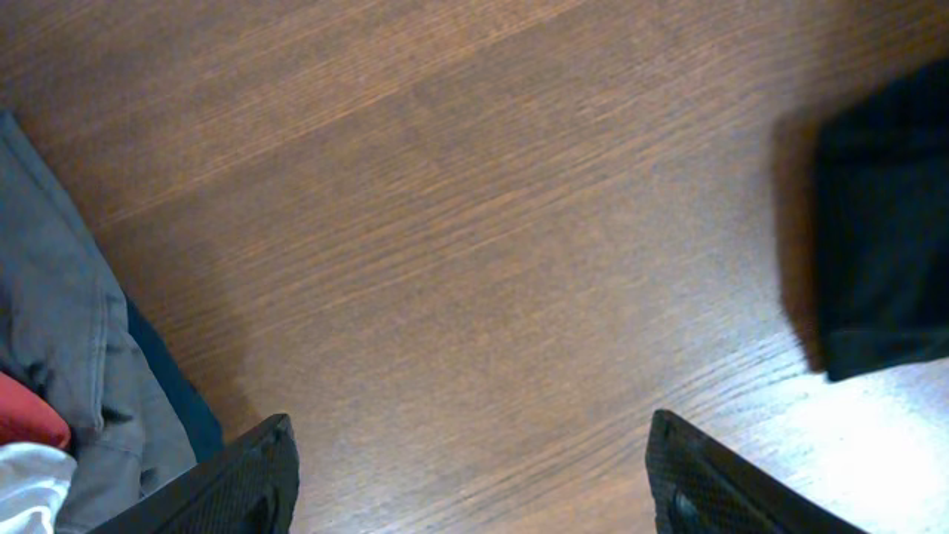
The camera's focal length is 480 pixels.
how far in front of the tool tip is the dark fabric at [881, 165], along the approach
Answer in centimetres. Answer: roughly 19.4 cm
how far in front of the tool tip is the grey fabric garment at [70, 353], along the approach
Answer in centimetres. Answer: roughly 12.0 cm
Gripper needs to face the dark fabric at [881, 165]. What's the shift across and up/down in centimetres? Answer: right: 22.6 cm and up: 0.7 cm
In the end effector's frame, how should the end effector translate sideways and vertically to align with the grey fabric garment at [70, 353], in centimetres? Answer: left: 19.9 cm and down: 6.9 cm
